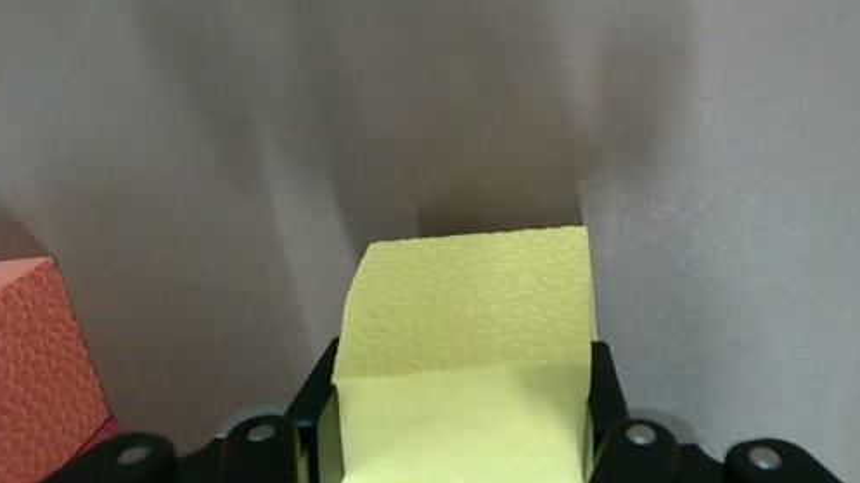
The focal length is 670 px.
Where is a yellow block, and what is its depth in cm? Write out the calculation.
Position in the image: (461, 376)
Edge pixels: (338, 390), (587, 390)
Apparent size = 587 - 338 = 249 px
Physical size ~ 4.9 cm
Distance = focal length * physical size / apparent size = 670 * 4.9 / 249 = 13.2 cm
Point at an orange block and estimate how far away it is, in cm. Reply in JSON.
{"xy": [30, 405], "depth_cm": 19.6}
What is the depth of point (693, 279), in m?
0.192
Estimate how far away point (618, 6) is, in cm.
17.0
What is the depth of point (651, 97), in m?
0.177
